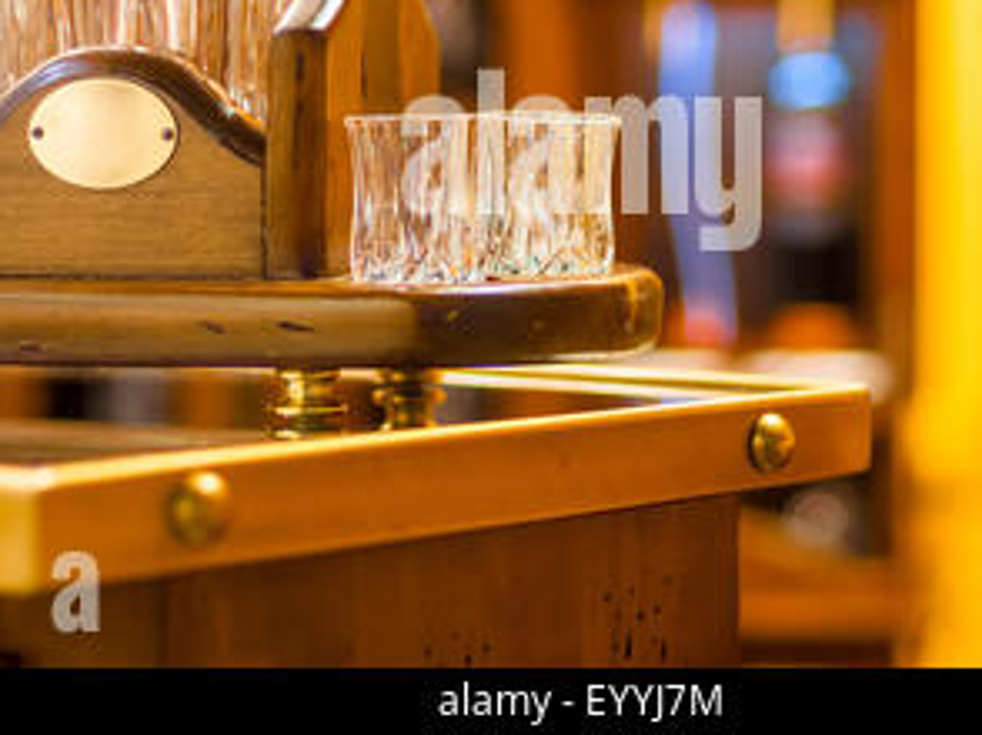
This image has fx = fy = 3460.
Q1. Width of the brass hardware seen at column 105, row 135 please. (Unit: cm) Tell me briefly.
A1. 4.8 cm or so.

